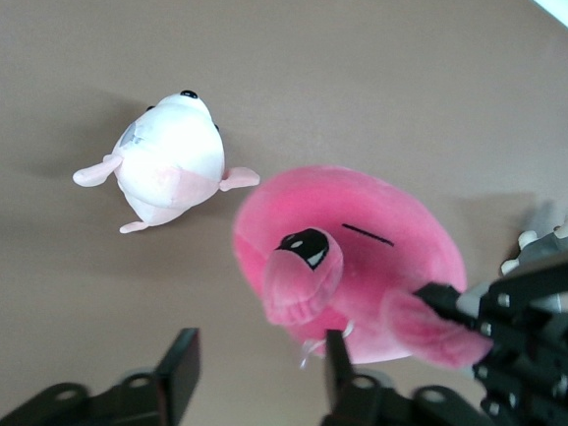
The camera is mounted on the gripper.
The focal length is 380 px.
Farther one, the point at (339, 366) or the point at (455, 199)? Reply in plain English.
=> Comparing the point at (455, 199) and the point at (339, 366), the more distant object is the point at (455, 199).
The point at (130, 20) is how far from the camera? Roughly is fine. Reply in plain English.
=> The distance between the lens and the point at (130, 20) is 0.44 metres.
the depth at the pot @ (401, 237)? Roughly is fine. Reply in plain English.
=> There isn't a pot in this view.
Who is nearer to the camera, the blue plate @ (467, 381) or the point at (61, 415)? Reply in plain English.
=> I can't answer that: there isn't a blue plate in the photo.
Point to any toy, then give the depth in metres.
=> (369, 264), 0.27 metres
